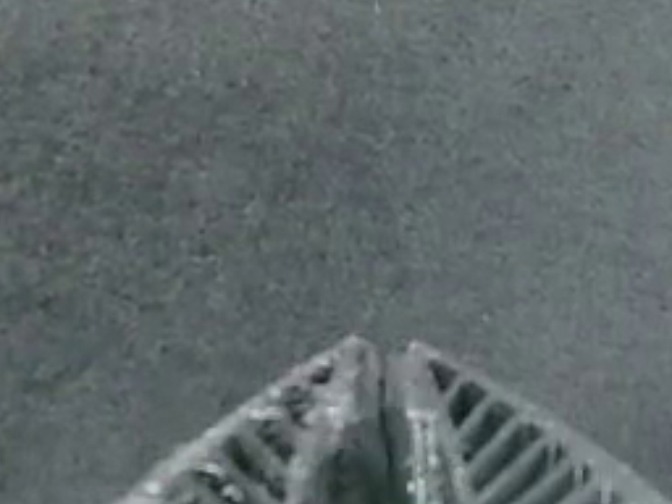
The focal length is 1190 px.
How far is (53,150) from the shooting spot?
0.728ft

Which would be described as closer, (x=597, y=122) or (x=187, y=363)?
(x=187, y=363)

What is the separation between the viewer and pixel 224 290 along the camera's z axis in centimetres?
21.5

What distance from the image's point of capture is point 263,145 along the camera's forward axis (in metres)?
0.228

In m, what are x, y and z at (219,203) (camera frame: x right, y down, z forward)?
(-0.021, -0.009, 0.222)

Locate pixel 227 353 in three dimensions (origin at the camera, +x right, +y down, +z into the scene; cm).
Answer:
(-1.9, 1.7, 21.0)

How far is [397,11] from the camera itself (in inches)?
9.61

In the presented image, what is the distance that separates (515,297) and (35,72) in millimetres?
98

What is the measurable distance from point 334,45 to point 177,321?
0.215ft

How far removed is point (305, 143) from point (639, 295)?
2.77 inches

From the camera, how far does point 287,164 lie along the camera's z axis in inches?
8.92

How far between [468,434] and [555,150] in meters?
0.128

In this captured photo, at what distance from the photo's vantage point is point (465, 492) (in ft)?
0.358

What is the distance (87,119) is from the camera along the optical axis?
0.226m

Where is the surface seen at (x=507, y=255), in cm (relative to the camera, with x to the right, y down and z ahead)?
(3.3, 0.1, 22.4)

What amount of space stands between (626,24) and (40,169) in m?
0.123

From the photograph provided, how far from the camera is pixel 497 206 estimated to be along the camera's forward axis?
0.229 meters

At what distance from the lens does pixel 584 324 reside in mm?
221

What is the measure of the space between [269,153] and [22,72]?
0.047m
